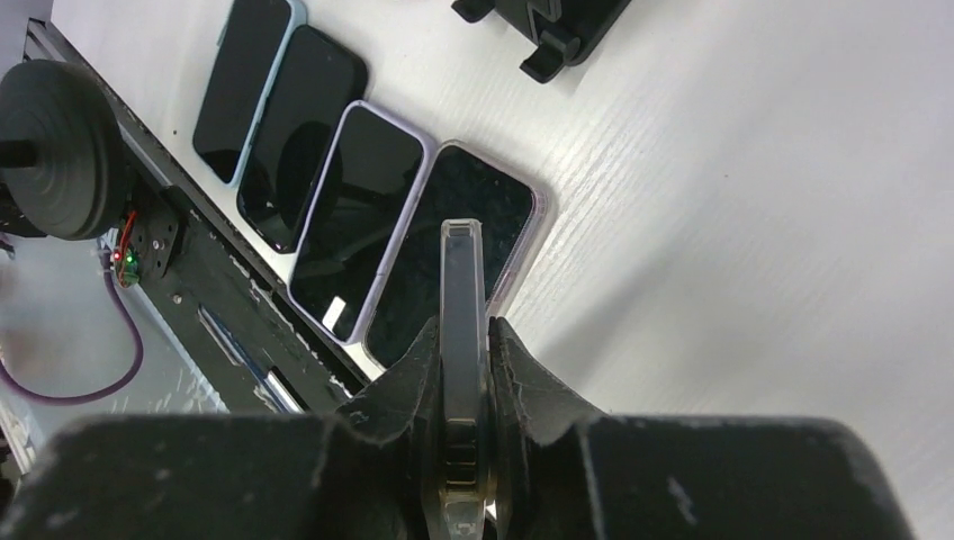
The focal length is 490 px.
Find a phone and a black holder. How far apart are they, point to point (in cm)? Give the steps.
Phone: pixel (323, 73), depth: about 32.0 cm
Black holder: pixel (565, 25), depth: about 22.4 cm
Difference in the image plane: about 14.3 cm
Depth difference = 32.0 - 22.4 = 9.6 cm
Distance = sqrt(difference in the image plane^2 + depth difference^2) = sqrt(14.3^2 + 9.6^2) = 17.2 cm
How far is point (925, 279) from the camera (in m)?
0.178
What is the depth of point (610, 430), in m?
0.034
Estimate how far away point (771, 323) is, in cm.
20.5
